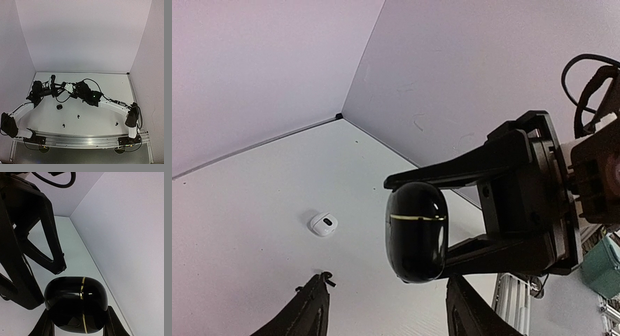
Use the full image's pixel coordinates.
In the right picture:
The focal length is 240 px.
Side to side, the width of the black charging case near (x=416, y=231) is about 27 mm.
